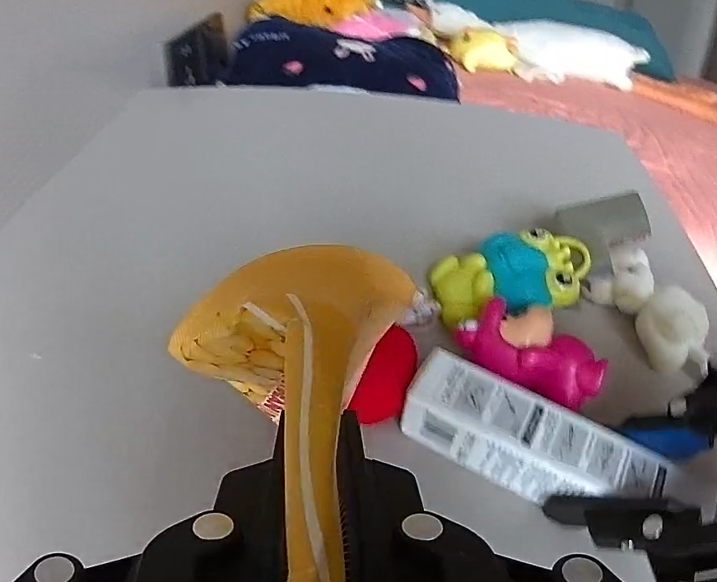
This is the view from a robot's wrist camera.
**Is the surface at (309, 21) at less than 40 inches from the camera?**
yes

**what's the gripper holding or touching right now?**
a yellow-orange packet

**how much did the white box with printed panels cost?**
Can't tell the price of the box from a photo.

**Say which is more distant from the camera: the yellow snack bag located at (310, 316) or the worktop located at (6, 351).**
the worktop

**What is the distance between the camera and the surface at (440, 394)?**
7.3 inches

**Which one's further back, the surface at (76, 57) or the surface at (58, 449)?**
the surface at (76, 57)

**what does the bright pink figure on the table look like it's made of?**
It looks like smooth molded plastic or rubber.

